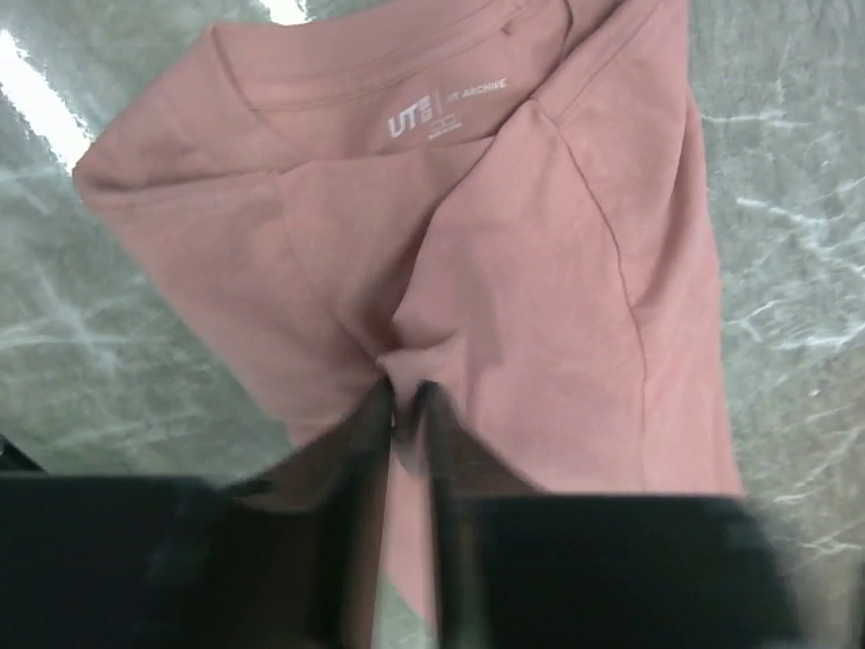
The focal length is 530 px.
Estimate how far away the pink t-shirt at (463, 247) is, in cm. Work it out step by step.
Actual size ≈ 26.6 cm
Opposite edges: (125, 247), (714, 247)
Apparent size = 714 − 125 = 589 px
Depth = focal length × actual size ÷ apparent size = 530 × 26.6 ÷ 589 = 23.9 cm
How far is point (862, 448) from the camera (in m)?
0.46
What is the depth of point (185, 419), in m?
0.23
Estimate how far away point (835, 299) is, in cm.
36.4
